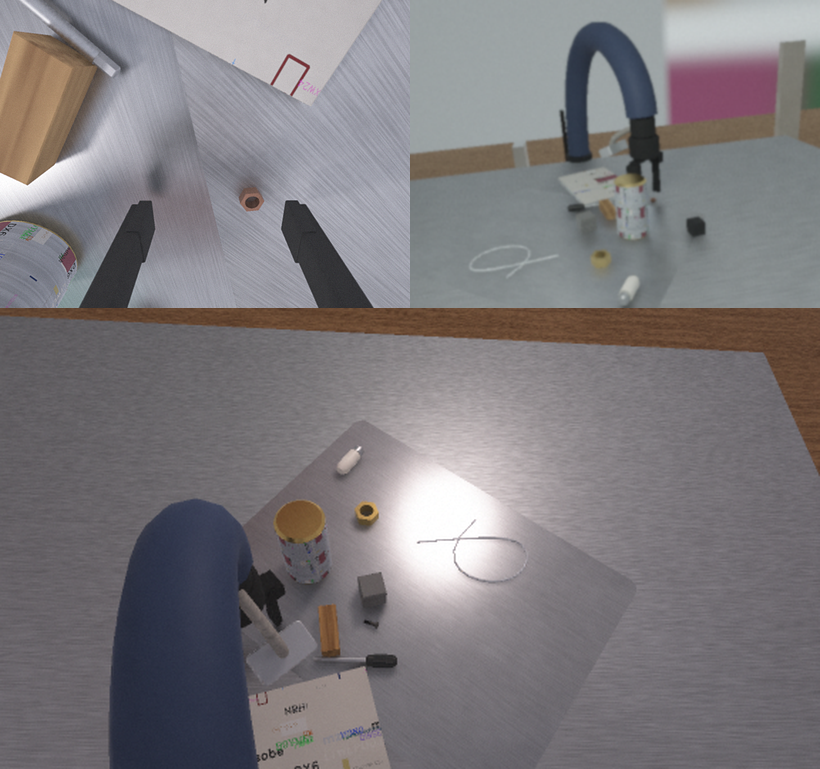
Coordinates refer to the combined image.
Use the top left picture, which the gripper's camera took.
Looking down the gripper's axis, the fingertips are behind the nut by 0.016 m.
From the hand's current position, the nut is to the right.
